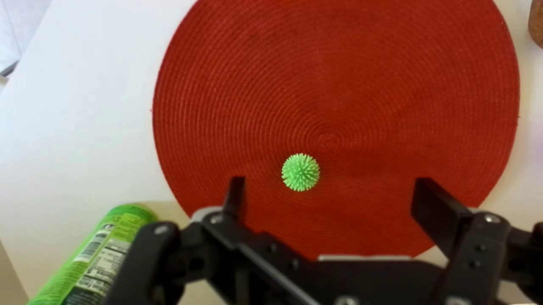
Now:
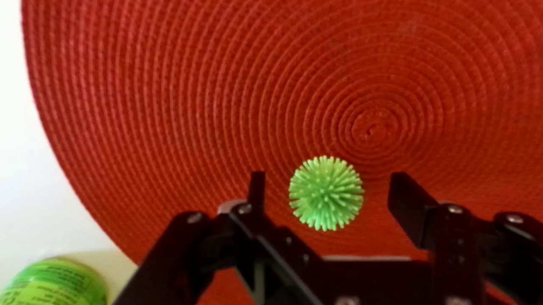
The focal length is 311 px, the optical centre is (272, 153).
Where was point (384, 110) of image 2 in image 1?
[333, 133]
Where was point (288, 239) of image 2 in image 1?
on the gripper
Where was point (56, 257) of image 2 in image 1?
[134, 203]
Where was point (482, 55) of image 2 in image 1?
[378, 112]
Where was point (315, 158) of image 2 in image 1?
[297, 154]
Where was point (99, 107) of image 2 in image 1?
[186, 116]
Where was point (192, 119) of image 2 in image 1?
[235, 128]
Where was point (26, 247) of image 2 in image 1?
[116, 195]
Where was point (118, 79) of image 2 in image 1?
[201, 103]
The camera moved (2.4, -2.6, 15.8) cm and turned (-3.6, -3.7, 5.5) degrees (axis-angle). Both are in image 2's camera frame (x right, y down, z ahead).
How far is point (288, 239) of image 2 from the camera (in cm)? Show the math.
Same point in image 1: it moves with the camera, so can't triangulate
Estimated depth: about 9.6 cm
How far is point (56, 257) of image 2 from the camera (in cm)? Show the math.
Same point in image 1: (134, 203)
Lens distortion: small
Without the rotation = (134, 203) rotated by (3.6, 3.7, -5.5) degrees = (163, 194)
Parallax in x = 163 - 56 = 107 px
Pixels from centre = 163 - 272 = -109 px
Depth = (focal length * move right - pixels from centre * move ahead) / parallax = (311 * 2.4 - (-109) * 15.8) / 107 = (746.4 - (-1722.2)) / 107 = 2468.6 / 107 = 23.1 cm
